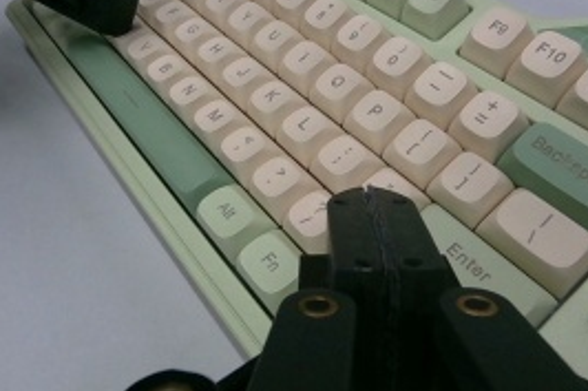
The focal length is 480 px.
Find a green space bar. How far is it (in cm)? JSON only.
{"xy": [189, 168], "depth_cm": 16.0}
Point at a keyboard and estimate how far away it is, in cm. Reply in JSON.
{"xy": [317, 71], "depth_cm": 16.9}
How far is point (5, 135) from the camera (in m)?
0.231
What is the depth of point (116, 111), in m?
0.184
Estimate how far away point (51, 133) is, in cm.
22.5
